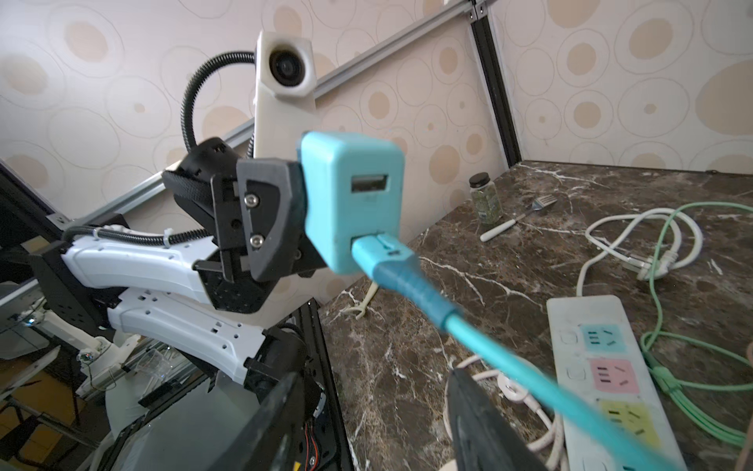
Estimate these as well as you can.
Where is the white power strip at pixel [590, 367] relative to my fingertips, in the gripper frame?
right: 23.4cm, down: 16.2cm, forward: 12.9cm

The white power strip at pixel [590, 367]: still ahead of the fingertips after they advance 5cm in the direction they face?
yes

